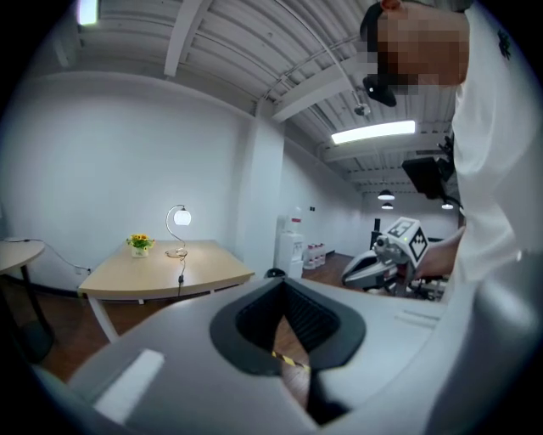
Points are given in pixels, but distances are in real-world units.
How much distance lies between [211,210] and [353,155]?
109.79 inches

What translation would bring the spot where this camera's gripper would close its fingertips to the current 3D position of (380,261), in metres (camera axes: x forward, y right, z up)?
(0.095, 0.209, -0.041)

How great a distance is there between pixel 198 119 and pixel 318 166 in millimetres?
2555

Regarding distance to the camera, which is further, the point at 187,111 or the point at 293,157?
the point at 293,157

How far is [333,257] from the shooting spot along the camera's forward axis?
3.40m

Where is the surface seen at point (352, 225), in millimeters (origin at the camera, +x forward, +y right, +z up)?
(4672, 3206, -437)

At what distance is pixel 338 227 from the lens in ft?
12.37

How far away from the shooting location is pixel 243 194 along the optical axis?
1569 millimetres

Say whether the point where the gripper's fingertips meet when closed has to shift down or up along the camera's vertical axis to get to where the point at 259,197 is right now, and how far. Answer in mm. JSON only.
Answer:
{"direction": "up", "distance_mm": 272}

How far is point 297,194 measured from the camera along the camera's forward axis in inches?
94.29

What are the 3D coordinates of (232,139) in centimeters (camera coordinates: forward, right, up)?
(149.4, -53.5, 98.2)

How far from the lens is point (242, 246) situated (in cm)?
152.2

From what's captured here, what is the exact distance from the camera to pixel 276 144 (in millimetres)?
1716

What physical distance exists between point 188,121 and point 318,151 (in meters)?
2.53

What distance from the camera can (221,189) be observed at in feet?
4.85

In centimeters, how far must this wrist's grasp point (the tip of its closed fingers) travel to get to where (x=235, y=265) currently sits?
83.9

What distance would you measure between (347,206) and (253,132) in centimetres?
394.4

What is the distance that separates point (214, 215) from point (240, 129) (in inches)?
47.93

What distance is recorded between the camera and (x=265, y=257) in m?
1.73

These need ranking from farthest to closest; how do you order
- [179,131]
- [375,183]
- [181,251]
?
[375,183] > [179,131] > [181,251]

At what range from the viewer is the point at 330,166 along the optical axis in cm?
312.4

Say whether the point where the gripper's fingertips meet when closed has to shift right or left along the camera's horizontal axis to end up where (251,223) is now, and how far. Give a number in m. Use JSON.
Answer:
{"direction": "left", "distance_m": 0.270}

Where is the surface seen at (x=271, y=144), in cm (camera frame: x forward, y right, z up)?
(165.8, -2.6, 97.7)

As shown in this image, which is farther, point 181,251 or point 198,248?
point 198,248

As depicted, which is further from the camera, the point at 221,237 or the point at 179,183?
the point at 221,237

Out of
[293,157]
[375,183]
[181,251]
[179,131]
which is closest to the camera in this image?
[181,251]

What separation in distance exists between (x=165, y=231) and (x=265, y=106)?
2060mm
